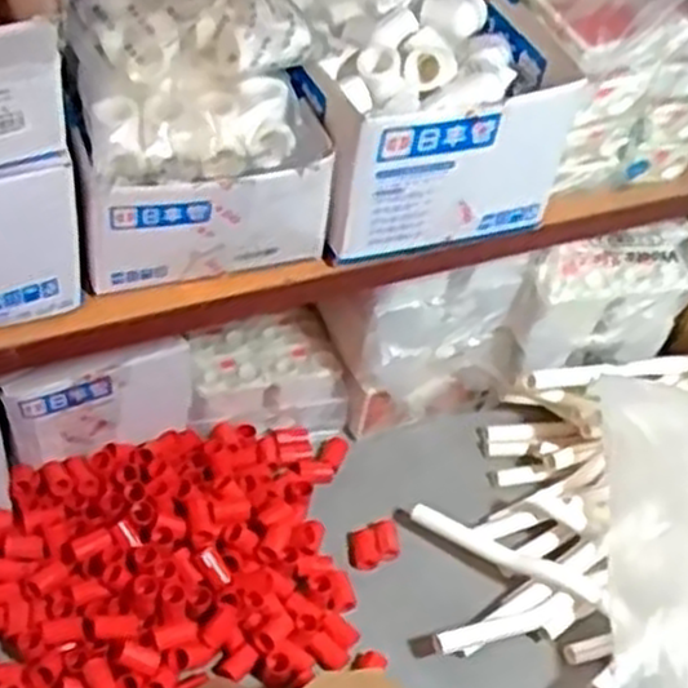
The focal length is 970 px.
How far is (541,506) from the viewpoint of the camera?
1.06 meters

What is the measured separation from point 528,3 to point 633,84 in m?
0.12

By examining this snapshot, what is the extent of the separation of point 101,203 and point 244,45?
0.511 feet

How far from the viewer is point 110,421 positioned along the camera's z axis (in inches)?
38.72

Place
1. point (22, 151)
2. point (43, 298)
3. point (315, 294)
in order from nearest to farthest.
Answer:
1. point (22, 151)
2. point (43, 298)
3. point (315, 294)

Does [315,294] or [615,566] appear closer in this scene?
[315,294]

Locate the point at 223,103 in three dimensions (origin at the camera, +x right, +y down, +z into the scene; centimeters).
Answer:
(-9.0, -17.5, 72.6)

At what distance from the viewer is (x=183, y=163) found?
2.365 feet

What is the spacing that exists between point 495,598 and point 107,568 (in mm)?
396

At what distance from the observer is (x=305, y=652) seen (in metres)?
0.91

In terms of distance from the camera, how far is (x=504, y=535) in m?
1.04

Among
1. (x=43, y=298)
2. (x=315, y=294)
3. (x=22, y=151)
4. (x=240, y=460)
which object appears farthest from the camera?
(x=240, y=460)

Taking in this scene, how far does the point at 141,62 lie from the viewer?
70.4 centimetres

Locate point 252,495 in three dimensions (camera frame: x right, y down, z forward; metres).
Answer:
(-0.097, 0.160, 1.007)

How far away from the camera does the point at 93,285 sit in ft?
2.54

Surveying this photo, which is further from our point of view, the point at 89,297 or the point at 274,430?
the point at 274,430

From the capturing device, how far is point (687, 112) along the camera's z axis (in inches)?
37.91

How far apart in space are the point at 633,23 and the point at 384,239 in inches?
10.31

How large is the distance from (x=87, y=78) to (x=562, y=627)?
2.199ft

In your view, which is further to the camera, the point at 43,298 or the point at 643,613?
the point at 643,613

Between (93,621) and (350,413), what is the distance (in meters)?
0.39

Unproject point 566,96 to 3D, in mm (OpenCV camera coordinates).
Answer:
(174, -195, 818)

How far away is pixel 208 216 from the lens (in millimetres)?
748
